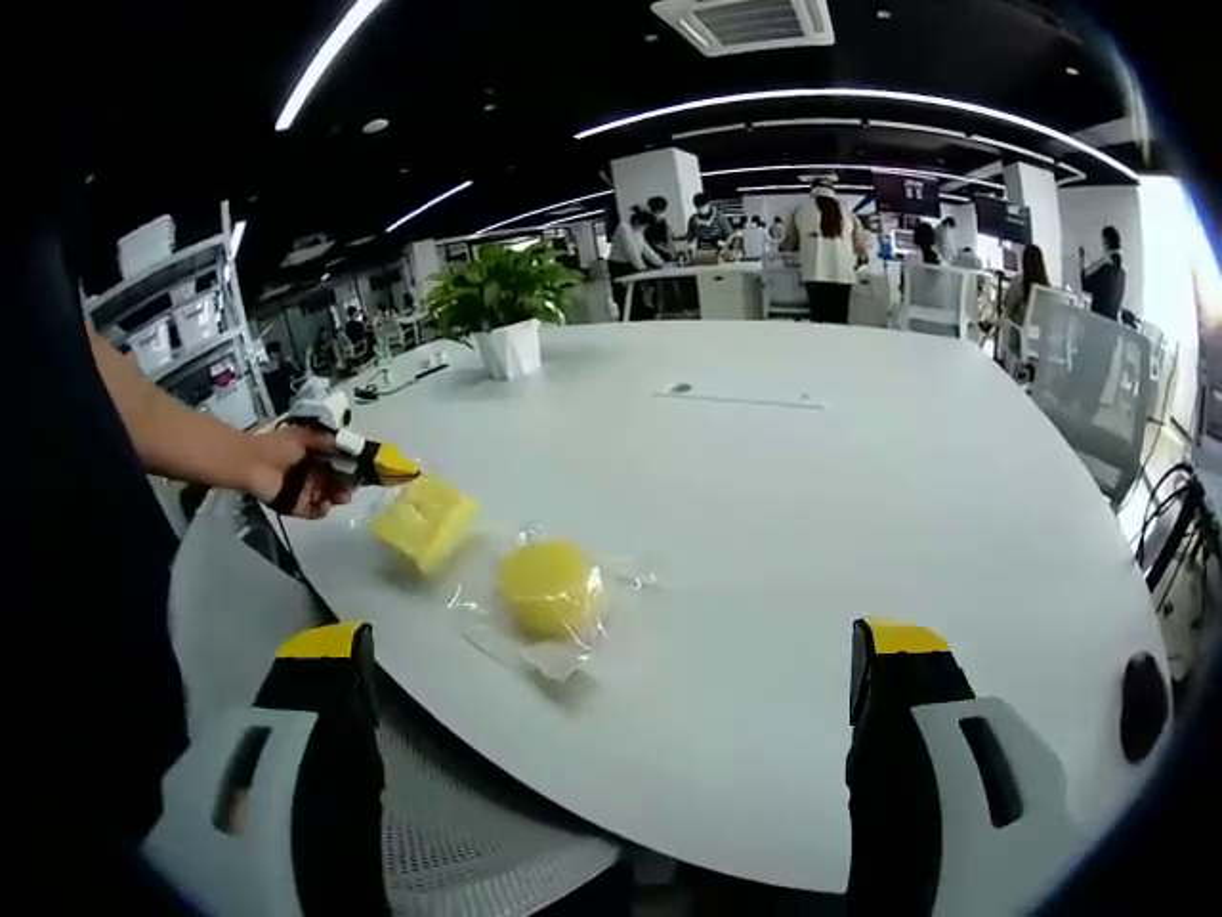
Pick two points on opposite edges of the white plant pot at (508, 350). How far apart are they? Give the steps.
True span ≈ 14.7 cm
Opposite edges: (481, 360), (540, 345)
Span in pixels = √((540 − 481)² + (360 − 345)²) = 61 px
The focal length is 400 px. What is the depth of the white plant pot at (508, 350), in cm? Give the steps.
Depth = focal length × true span ÷ span in pixels = 400 × 14.7 ÷ 61 = 96.4 cm
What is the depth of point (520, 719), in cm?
21.7
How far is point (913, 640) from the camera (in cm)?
7.6
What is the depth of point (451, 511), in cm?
37.1
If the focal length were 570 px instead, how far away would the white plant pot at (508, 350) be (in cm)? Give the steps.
Depth = focal length × true span ÷ span in pixels = 570 × 14.7 ÷ 61 = 137.4 cm
